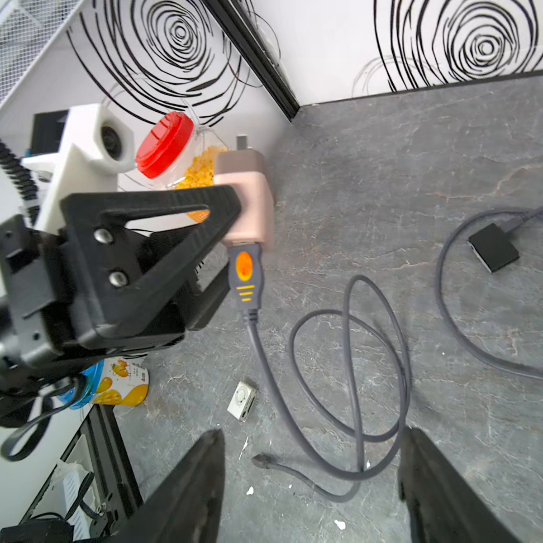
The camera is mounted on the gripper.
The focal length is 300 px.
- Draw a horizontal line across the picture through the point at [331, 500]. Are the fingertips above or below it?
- above
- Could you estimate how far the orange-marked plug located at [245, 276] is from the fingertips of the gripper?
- 89 mm
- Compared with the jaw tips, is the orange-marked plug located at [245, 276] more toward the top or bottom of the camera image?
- top
